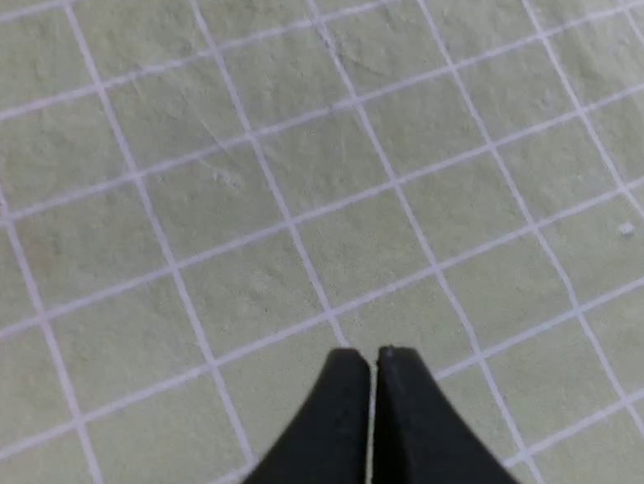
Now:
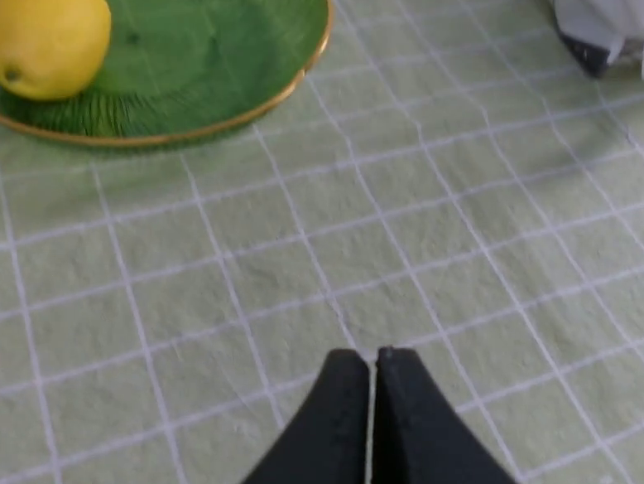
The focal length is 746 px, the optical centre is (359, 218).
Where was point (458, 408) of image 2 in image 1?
[469, 152]
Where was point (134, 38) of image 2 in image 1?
out of view
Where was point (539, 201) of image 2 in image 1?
out of view
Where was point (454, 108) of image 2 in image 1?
out of view
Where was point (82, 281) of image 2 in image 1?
out of view
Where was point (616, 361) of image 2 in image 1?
out of view
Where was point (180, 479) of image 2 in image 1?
[155, 233]
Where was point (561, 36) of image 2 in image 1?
out of view
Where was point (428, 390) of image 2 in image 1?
on the gripper
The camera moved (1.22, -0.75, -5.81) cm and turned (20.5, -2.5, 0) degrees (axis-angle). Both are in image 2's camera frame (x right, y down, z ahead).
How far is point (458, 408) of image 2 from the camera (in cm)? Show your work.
Same point in image 1: (469, 152)
Lens distortion: small
With the camera's turn undone = (469, 152) rotated by (-20.5, 2.5, 0) degrees = (507, 425)
Disparity in x = 507 − 458 = 49 px
Pixels from centre = 507 − 359 = 148 px
Depth = (focal length × move right − pixels from centre × move ahead) ÷ disparity = (746 × 1.22 − 148 × (-5.81)) ÷ 49 = (910.12 − (-859.88)) ÷ 49 = 1770 ÷ 49 = 36.1 cm
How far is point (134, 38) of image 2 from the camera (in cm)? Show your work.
Same point in image 1: out of view, so can't triangulate
Depth ≈ 49.1 cm
